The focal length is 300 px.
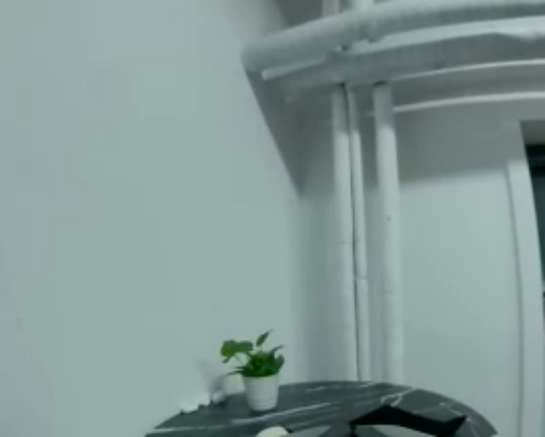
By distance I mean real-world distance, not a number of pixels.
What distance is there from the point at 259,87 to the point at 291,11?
0.760 meters

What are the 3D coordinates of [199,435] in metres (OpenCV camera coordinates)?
(-0.187, 0.473, 0.578)

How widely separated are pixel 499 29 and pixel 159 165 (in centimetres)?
128.2

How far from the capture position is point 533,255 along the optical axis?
94.3cm

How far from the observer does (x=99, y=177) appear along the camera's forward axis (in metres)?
0.679

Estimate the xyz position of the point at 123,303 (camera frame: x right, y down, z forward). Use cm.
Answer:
(-35.4, 18.5, 67.8)

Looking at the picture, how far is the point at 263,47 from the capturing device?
120.6 cm

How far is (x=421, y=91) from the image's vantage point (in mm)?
1334

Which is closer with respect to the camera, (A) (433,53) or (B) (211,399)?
(B) (211,399)

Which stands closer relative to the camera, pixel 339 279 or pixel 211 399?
pixel 211 399

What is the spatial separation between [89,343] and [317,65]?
50.52 inches

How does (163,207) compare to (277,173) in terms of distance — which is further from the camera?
(277,173)

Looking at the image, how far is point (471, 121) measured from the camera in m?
1.202

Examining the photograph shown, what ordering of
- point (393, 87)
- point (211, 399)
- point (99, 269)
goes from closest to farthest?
point (99, 269)
point (211, 399)
point (393, 87)

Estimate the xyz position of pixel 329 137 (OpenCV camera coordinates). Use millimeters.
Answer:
(281, -423, 1550)

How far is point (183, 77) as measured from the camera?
0.951 m

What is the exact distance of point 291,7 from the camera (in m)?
1.700

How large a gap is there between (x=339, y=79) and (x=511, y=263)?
3.539 feet

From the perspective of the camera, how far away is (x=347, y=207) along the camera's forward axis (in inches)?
47.55

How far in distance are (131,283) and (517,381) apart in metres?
1.431

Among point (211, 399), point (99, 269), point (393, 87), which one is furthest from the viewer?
point (393, 87)

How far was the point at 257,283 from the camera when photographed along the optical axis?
114.3 cm

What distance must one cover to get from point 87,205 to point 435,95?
1454 millimetres
